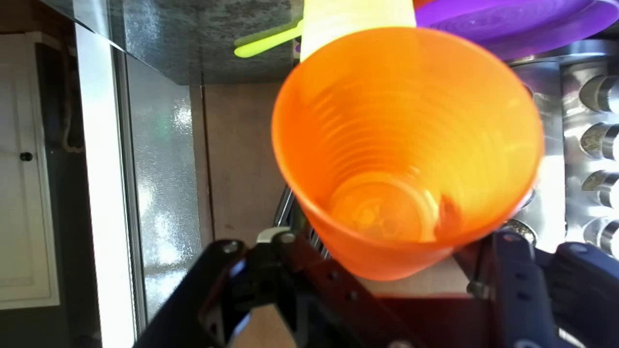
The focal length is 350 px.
Can you tell how far pixel [239, 178] is from the camera?
1) 1.07 m 2) 0.58 m 3) 1.99 m
Answer: 2) 0.58 m
Depth of pixel [37, 43] from the viewer?
1) 2.74 m 2) 1.89 m
Answer: 1) 2.74 m
For this image, determine the depth of pixel [496, 27].
1) 0.75 m 2) 0.35 m
Answer: 2) 0.35 m
How much is the distance from pixel [479, 320] to pixel [271, 101]?
1) 0.32 m 2) 0.53 m
Answer: 2) 0.53 m
Which has the lower depth value, pixel [271, 101] or pixel [44, 243]?
1) pixel [271, 101] 2) pixel [44, 243]
Answer: 1) pixel [271, 101]
Quick check: how far is pixel [496, 27] from pixel [239, 178]?
1) 0.70 m 2) 0.41 m
Answer: 2) 0.41 m
What's farther from the viewpoint: pixel [479, 320] or pixel [201, 38]?
1) pixel [479, 320] 2) pixel [201, 38]
Answer: 2) pixel [201, 38]
